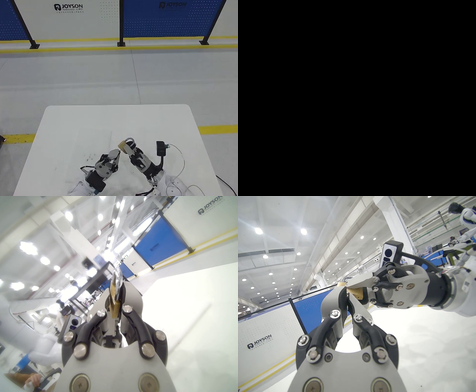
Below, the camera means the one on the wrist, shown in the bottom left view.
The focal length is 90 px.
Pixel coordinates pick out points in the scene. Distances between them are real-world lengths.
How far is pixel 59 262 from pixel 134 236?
4583 mm

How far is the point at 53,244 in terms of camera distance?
11.476 ft

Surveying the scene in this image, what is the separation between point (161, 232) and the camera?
2.130m

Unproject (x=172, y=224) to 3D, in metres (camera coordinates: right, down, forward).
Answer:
(1.169, -1.393, 1.811)

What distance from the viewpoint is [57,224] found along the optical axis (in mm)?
2429

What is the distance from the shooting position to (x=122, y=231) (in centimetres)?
548.1

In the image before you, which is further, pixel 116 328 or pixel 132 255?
pixel 132 255

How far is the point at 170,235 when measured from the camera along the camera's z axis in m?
2.027

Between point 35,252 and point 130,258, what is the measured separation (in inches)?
145.70

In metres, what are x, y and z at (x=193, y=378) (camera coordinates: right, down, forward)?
(0.162, 0.191, 0.164)

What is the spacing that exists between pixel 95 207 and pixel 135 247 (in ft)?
7.702

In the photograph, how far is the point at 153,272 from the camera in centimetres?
315.6

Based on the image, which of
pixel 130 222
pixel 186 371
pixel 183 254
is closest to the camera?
pixel 186 371

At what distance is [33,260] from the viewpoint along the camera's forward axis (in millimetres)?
3363

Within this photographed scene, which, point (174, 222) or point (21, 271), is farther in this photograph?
point (21, 271)

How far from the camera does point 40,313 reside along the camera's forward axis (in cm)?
535.9

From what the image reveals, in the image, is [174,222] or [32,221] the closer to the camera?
[174,222]

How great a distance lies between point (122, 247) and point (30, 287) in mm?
5730

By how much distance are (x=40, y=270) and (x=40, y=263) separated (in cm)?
42.6

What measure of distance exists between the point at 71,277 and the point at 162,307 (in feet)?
20.229

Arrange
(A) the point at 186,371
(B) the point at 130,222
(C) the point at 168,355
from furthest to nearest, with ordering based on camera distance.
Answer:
(B) the point at 130,222
(C) the point at 168,355
(A) the point at 186,371

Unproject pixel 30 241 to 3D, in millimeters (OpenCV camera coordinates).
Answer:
(-2871, -1592, 2714)

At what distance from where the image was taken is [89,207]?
3245mm
